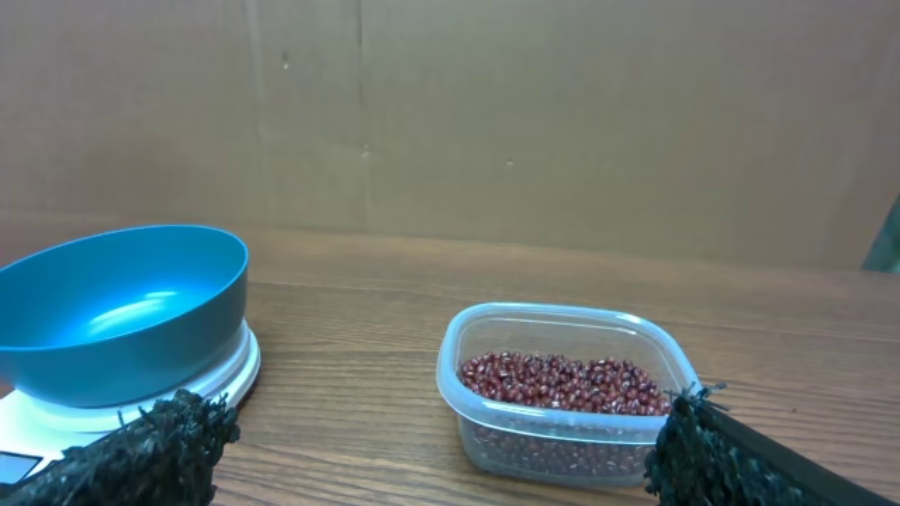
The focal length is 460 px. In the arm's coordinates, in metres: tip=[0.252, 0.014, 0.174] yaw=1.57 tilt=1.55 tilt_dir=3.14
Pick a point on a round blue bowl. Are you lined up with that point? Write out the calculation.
Round blue bowl: pixel (120, 309)
Where the gripper would land if lowered straight down: below the picture
Gap right in the picture ≈ -0.264 m
Gap up in the picture ≈ 0.243 m
Picture right, in the arm's axes = (cos(yaw), sin(yaw)) = (cos(1.57), sin(1.57)) = (0.001, 1.000)
Picture up, in the arm's axes = (-sin(yaw), cos(yaw)) = (-1.000, 0.001)
Move = gap right × picture right + gap up × picture up = -0.264 × (0.001, 1.000) + 0.243 × (-1.000, 0.001) = (-0.243, -0.264) m
Goal = tip + move = (0.252, 0.014) + (-0.243, -0.264) = (0.009, -0.250) m
Distance to move = √((-0.243)² + (-0.264)²) = 0.359 m
Lined up (within 0.02 m)? 0.359 ≥ 0.02, so no
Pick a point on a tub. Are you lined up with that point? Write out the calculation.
Tub: pixel (563, 423)
Where the gripper would land if lowered straight down: below the picture
Gap right in the picture ≈ 0.067 m
Gap up in the picture ≈ 0.109 m
Picture right, in the arm's axes = (cos(yaw), sin(yaw)) = (cos(1.57), sin(1.57)) = (0.001, 1.000)
Picture up, in the arm's axes = (-sin(yaw), cos(yaw)) = (-1.000, 0.001)
Move = gap right × picture right + gap up × picture up = 0.067 × (0.001, 1.000) + 0.109 × (-1.000, 0.001) = (-0.109, 0.067) m
Goal = tip + move = (0.252, 0.014) + (-0.109, 0.067) = (0.143, 0.081) m
Distance to move = √((-0.109)² + 0.067²) = 0.128 m
Lined up (within 0.02 m)? 0.128 ≥ 0.02, so no
